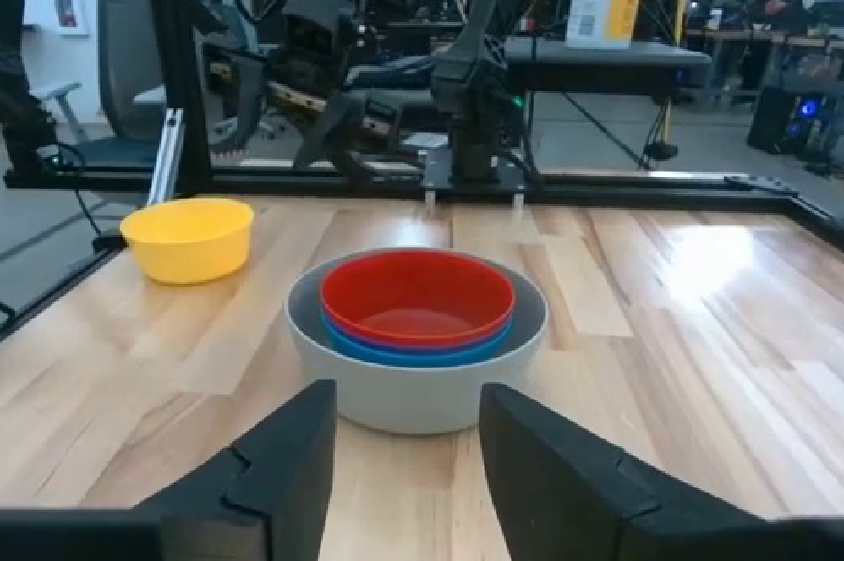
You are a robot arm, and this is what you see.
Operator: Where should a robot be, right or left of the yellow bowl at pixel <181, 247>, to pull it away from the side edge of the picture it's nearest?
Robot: Right.
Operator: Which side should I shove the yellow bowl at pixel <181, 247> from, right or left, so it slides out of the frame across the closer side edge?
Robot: Right.
